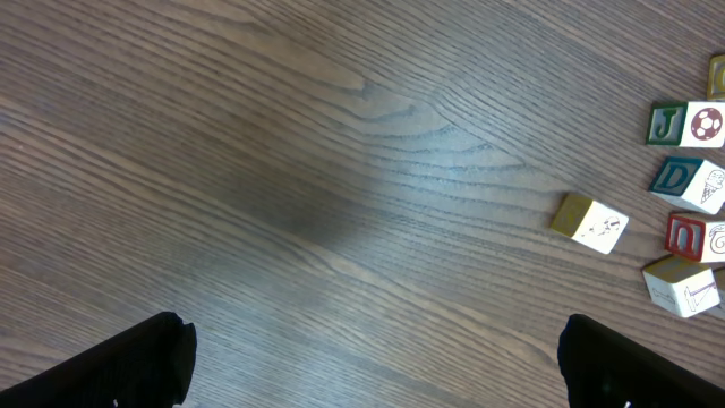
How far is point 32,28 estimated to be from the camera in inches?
9.34

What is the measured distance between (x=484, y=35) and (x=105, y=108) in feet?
0.87

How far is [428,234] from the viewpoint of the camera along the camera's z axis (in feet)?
0.91

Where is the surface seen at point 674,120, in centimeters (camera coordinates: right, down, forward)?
(21.3, -5.8, 24.9)

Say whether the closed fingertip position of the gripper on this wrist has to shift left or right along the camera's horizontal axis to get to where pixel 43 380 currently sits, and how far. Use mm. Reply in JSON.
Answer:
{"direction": "left", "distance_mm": 55}

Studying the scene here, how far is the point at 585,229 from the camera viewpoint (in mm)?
252

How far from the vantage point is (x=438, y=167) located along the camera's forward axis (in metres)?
0.27

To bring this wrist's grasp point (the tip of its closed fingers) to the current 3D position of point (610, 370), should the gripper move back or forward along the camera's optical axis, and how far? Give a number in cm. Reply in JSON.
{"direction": "back", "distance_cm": 2.4}

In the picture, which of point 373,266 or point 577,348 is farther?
point 373,266

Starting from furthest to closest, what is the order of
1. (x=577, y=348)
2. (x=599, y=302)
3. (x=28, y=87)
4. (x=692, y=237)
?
(x=599, y=302) → (x=692, y=237) → (x=28, y=87) → (x=577, y=348)

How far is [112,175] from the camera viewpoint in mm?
257

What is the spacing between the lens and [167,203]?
263 millimetres

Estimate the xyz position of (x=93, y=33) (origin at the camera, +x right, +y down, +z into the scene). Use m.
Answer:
(-0.178, -0.113, 0.240)

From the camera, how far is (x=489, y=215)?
279mm

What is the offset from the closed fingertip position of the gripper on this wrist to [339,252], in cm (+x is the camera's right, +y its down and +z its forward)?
(-1.7, 0.2, 18.2)

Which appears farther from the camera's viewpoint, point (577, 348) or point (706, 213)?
point (706, 213)

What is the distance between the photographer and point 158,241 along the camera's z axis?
26.8 cm

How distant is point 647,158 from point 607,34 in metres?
0.10

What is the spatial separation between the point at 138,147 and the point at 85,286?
11.4cm

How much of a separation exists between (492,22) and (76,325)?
0.38 meters

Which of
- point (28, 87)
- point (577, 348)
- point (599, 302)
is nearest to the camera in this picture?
point (577, 348)

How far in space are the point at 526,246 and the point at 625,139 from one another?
10.8cm

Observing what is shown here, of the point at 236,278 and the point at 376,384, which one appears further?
the point at 376,384

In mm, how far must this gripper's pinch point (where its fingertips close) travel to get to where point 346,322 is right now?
202

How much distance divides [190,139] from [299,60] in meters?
0.09

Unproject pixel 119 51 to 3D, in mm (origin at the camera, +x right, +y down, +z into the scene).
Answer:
(-163, -102, 243)

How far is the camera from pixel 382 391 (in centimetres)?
30.2
